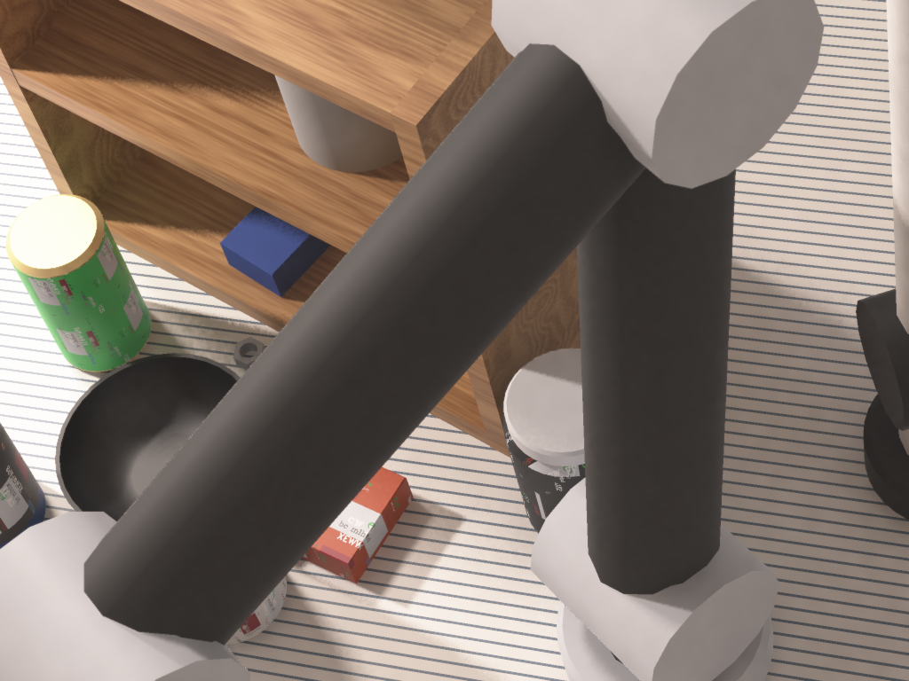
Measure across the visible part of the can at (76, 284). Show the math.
Real size: about 6.4 cm
Edge pixels: (35, 305), (123, 261)
Apparent size = sqrt((123 - 35)^2 + (305 - 261)^2) = 98 px
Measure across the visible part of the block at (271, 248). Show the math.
Real size: about 5.6 cm
Edge pixels: (236, 227), (305, 270)
Apparent size = sqrt((305 - 236)^2 + (270 - 227)^2) = 81 px
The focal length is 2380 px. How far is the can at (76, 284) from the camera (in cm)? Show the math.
Depth = focal length * real size / apparent size = 2380 * 6.4 / 98 = 155.4 cm
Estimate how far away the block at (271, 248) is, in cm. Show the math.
Depth = focal length * real size / apparent size = 2380 * 5.6 / 81 = 164.5 cm
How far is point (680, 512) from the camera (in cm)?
125.4
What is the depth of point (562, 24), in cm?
99.7
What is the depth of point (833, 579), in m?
1.45
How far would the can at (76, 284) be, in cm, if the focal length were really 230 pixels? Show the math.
Depth = focal length * real size / apparent size = 230 * 6.4 / 98 = 15.0 cm
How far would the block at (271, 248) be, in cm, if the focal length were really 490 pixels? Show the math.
Depth = focal length * real size / apparent size = 490 * 5.6 / 81 = 33.9 cm
